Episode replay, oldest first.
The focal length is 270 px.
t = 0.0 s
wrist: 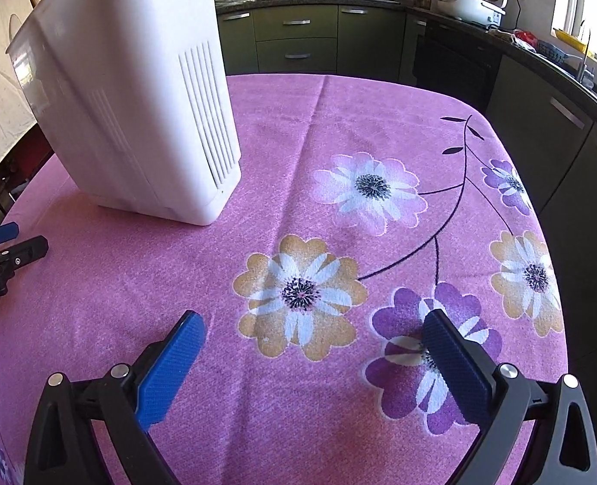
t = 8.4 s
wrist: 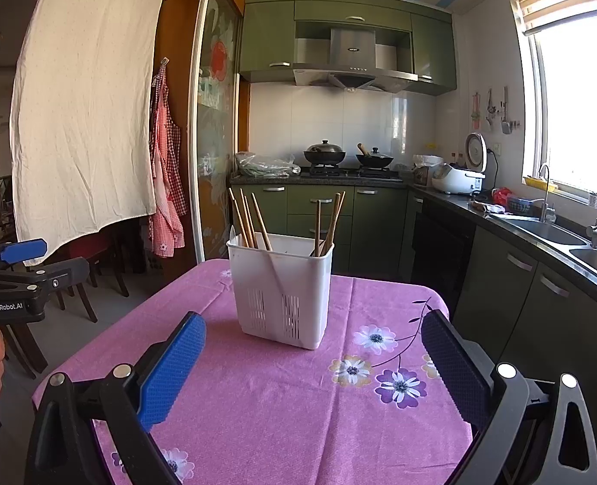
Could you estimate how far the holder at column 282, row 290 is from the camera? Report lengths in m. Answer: The estimated depth of the holder at column 282, row 290 from the camera is 0.355 meters.
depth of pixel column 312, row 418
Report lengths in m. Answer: The distance between the lens and pixel column 312, row 418 is 0.264 meters.
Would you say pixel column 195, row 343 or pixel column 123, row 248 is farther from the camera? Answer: Between pixel column 195, row 343 and pixel column 123, row 248, the one lying at greater depth is pixel column 123, row 248.
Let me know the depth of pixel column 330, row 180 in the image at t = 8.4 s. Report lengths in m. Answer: The photo places pixel column 330, row 180 in the image at t = 8.4 s at a depth of 1.793 meters.
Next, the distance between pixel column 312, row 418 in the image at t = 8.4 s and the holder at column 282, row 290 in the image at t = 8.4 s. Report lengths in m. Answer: distance from pixel column 312, row 418 in the image at t = 8.4 s to the holder at column 282, row 290 in the image at t = 8.4 s is roughly 0.173 meters
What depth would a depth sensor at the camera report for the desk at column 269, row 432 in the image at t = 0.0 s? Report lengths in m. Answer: The distance between the camera and the desk at column 269, row 432 in the image at t = 0.0 s comes out to 0.087 meters.
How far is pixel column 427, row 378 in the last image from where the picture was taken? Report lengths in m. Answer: The estimated depth of pixel column 427, row 378 in the last image from the camera is 0.306 meters.
